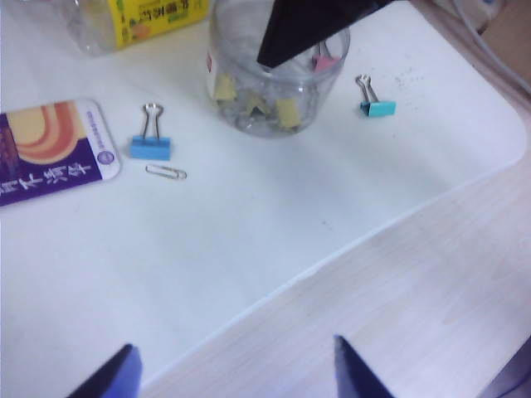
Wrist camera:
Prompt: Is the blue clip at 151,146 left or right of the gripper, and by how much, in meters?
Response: left by 0.077 meters

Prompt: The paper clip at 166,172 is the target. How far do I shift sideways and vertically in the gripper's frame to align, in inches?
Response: left by 2.6 inches and down by 1.3 inches

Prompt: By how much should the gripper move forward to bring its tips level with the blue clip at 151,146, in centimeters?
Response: ~18.3 centimeters

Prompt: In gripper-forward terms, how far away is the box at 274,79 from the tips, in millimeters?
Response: ~194 millimeters

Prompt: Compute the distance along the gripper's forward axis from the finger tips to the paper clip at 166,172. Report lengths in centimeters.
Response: ~17.5 centimeters

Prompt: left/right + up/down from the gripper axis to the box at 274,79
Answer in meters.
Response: right by 0.008 meters and up by 0.028 meters

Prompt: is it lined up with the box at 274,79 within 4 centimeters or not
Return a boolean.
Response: true

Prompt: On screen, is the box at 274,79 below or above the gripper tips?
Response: above

